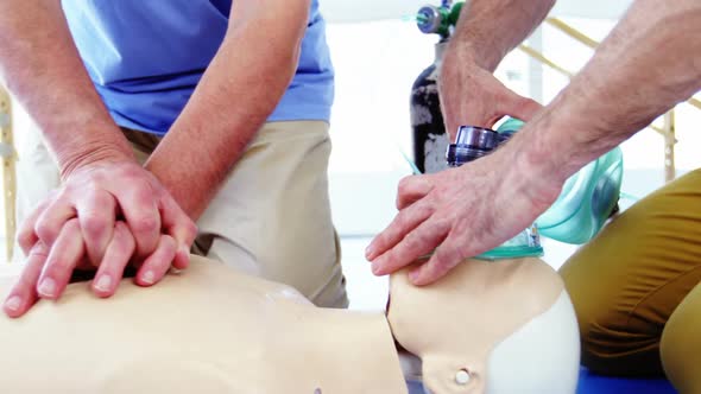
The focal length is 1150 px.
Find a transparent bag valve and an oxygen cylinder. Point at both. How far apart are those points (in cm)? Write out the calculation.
Transparent bag valve: pixel (474, 151), depth ≈ 104.5 cm
Oxygen cylinder: pixel (429, 119), depth ≈ 152.0 cm
Difference across the image ≈ 6.2 cm
Depth difference = 152.0 - 104.5 = 47.5 cm
Straight-line distance = √(difference across the image² + depth difference²) = √(6.2² + 47.5²) = 47.9 cm
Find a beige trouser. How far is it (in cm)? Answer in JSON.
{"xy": [248, 207], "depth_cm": 123.1}
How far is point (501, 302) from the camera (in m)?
0.948
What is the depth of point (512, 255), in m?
0.975
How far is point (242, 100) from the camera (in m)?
1.119
